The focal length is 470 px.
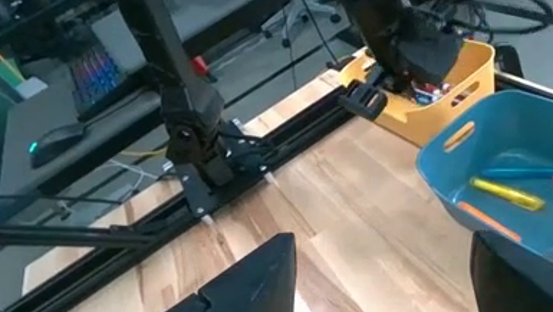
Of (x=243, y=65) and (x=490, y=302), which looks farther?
(x=243, y=65)

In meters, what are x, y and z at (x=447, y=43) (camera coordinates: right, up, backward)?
(0.187, 0.123, -0.491)

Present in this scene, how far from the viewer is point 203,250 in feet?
2.15

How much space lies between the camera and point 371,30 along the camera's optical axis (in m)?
0.49

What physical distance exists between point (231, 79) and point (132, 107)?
2.40 metres

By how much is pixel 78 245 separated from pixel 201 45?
521 millimetres

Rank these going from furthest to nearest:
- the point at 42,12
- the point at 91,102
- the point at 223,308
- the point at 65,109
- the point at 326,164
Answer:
the point at 42,12
the point at 65,109
the point at 91,102
the point at 326,164
the point at 223,308

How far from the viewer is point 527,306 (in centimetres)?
7.2

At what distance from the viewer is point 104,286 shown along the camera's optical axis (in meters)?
0.70

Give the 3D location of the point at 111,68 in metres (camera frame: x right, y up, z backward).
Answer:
(-0.385, 0.207, -1.178)

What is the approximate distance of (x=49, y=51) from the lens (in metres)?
3.49

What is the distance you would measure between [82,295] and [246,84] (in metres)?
2.62

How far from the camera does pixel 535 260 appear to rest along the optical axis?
3.15 inches

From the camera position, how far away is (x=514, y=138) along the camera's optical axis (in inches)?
19.47

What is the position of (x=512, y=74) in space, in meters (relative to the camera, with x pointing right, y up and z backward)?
(0.340, 0.119, -0.633)

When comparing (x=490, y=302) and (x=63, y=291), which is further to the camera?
(x=63, y=291)

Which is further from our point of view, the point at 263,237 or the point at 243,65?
the point at 243,65

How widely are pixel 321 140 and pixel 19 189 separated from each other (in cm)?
60.3

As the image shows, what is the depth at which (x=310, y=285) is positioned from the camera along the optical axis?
512 mm

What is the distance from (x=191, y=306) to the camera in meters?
0.07

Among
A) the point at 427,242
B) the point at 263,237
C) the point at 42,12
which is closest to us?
the point at 427,242

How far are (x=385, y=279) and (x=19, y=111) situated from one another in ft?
4.20

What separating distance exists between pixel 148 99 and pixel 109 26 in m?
0.49
